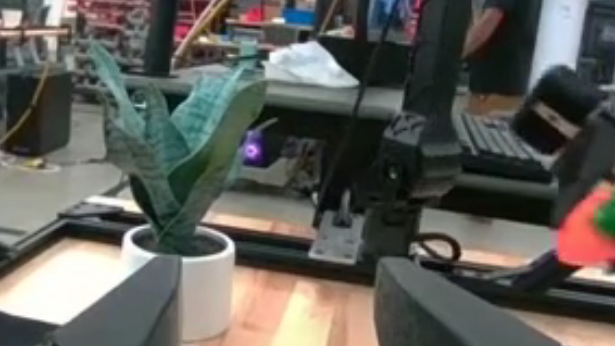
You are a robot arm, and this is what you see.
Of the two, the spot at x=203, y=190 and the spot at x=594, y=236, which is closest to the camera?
spot at x=594, y=236
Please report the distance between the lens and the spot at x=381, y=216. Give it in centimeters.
77.4
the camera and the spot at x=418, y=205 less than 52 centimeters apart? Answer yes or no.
No
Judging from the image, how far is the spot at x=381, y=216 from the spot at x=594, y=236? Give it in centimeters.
33.2
